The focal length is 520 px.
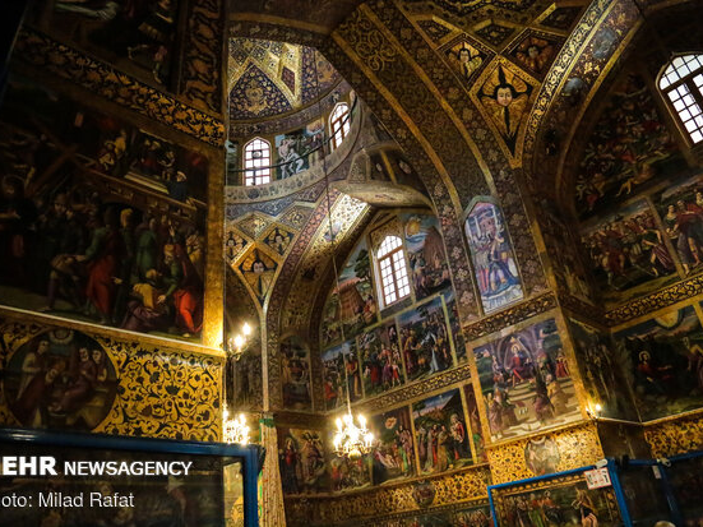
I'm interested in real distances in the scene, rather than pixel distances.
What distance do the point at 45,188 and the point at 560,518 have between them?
8367 millimetres

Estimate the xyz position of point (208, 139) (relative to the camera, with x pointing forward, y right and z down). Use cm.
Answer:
(547, -150, -130)

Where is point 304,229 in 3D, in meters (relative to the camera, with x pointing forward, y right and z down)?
(15.52, -1.41, -1.03)

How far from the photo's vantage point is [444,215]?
38.6ft

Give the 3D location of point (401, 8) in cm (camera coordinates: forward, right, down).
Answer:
(1012, 97, -496)

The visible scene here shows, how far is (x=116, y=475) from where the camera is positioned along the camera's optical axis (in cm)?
281

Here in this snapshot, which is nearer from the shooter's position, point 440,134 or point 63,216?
point 63,216

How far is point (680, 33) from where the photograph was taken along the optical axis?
10.6 m

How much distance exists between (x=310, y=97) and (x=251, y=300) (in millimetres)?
6567

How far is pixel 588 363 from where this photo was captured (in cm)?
919

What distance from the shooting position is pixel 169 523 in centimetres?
296

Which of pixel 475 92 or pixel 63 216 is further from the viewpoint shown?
pixel 475 92

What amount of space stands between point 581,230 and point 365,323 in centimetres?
643

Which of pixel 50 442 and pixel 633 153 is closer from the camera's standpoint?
pixel 50 442

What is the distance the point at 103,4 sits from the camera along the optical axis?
5204 mm

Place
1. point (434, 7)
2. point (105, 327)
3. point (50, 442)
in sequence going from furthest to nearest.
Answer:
point (434, 7) > point (105, 327) > point (50, 442)

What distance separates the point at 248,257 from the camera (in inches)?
629

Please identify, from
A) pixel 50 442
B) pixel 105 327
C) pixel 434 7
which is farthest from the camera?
pixel 434 7

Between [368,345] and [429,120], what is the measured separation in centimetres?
664

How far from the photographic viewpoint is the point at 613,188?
1118cm

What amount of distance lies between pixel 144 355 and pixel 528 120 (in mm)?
9383

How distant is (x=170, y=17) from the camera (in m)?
5.79

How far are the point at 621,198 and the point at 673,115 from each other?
1883 mm
